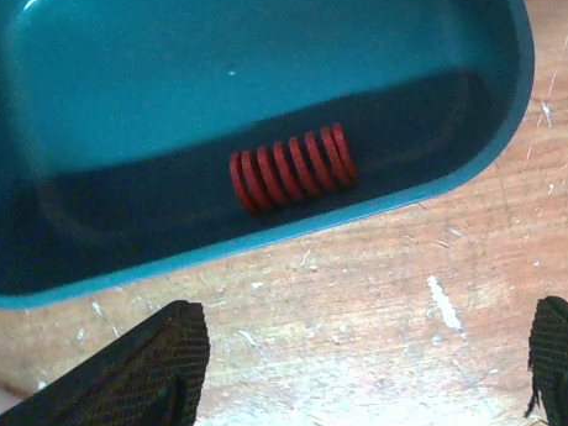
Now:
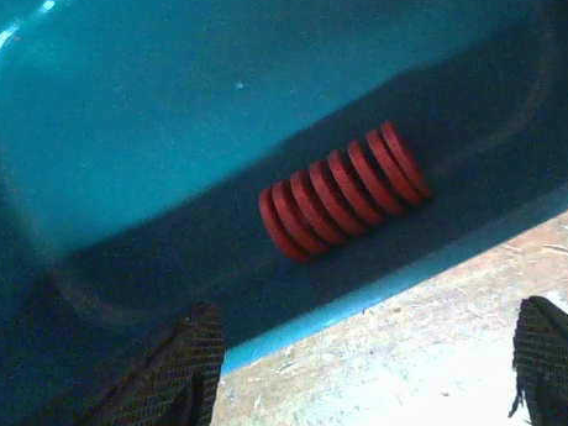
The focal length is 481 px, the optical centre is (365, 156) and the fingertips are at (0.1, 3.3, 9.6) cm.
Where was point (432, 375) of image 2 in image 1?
[330, 327]
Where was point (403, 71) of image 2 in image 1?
[356, 89]
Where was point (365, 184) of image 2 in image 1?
[313, 164]
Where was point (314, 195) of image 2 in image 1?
[273, 164]
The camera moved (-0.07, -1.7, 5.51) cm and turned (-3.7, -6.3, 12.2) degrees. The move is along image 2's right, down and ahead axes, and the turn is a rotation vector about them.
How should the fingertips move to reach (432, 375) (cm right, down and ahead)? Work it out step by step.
Same point in image 1: (330, 327)
Lens distortion: small
Corrected for the turn = (330, 327) rotated by (3.7, 6.3, -12.2) degrees = (416, 291)
Disparity in y = 291 - 375 = -84 px
Pixels from centre = 291 - 156 = 135 px
Depth = (focal length * move down - pixels from centre * move ahead) / disparity = (481 * (-1.7) - 135 * 5.51) / (-84) = (-817.7 - 743.85) / (-84) = -1561.55 / (-84) = 18.6 cm
Right of the camera = (x - centre x) * depth / focal length = (432 - 365) * 18.6 / 481 = 2.6 cm
Down from the camera = (y - centre y) * depth / focal length = (375 - 156) * 18.6 / 481 = 8.5 cm
Offset = (right, down, depth) - fingertips = (2.6, 8.5, 18.6) - (0.1, 3.3, 9.6) = (2.5, 5.2, 9.0) cm
Between the fingers? no
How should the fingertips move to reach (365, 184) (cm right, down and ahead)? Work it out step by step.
Same point in image 1: (313, 164)
Lens distortion: small
Corrected for the turn = (313, 164) rotated by (3.7, 6.3, -12.2) degrees = (365, 138)
Disparity in y = 138 - 184 = -46 px
Pixels from centre = 138 - 156 = -18 px
Depth = (focal length * move down - pixels from centre * move ahead) / disparity = (481 * (-1.7) - (-18) * 5.51) / (-46) = (-817.7 - (-99.18)) / (-46) = -718.52 / (-46) = 15.6 cm
Right of the camera = (x - centre x) * depth / focal length = (365 - 365) * 15.6 / 481 = 0.0 cm
Down from the camera = (y - centre y) * depth / focal length = (184 - 156) * 15.6 / 481 = 0.9 cm
Offset = (right, down, depth) - fingertips = (0.0, 0.9, 15.6) - (0.1, 3.3, 9.6) = (-0.1, -2.4, 6.0) cm
Between the fingers? no
